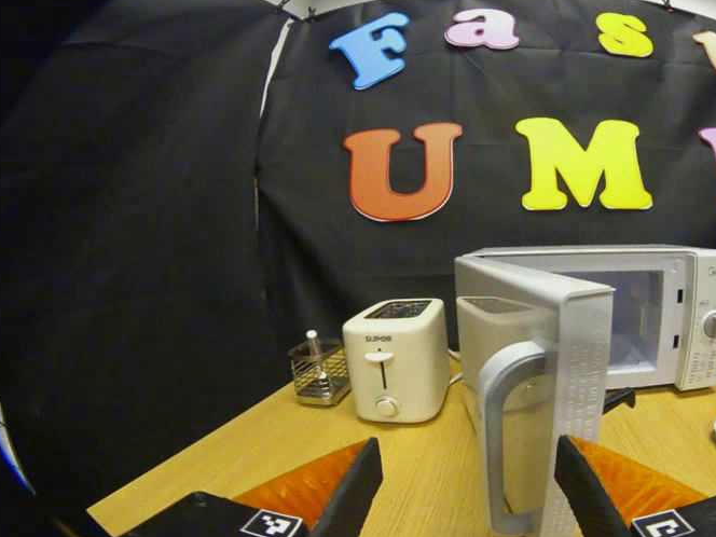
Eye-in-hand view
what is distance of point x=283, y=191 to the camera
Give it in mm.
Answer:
It's about 986 millimeters away.
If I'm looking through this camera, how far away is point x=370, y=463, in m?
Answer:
Close to 0.125 meters.
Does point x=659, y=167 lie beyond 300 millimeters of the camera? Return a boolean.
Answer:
True
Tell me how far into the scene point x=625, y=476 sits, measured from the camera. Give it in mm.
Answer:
Estimated at 69 millimeters.
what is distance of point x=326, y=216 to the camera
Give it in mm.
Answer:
Depth: 937 millimeters.
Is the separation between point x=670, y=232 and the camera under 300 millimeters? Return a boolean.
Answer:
False
